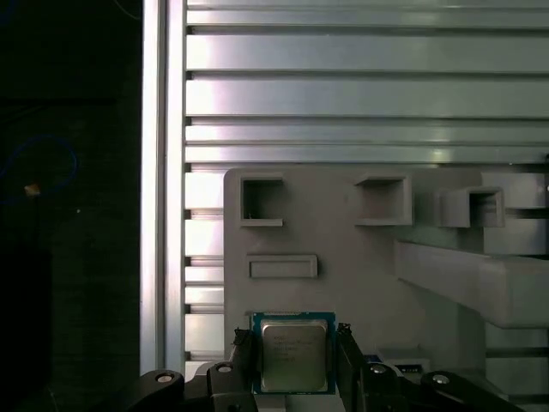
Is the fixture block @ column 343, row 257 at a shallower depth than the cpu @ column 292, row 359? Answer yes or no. no
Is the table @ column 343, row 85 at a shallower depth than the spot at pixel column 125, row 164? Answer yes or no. yes
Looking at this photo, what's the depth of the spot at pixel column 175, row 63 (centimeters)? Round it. Estimated at 29 cm.
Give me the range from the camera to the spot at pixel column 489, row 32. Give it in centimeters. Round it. Roughly 30 cm from the viewpoint.
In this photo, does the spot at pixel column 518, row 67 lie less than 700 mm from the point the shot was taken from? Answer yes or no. yes
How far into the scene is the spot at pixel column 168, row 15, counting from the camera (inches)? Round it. That's 12 in.
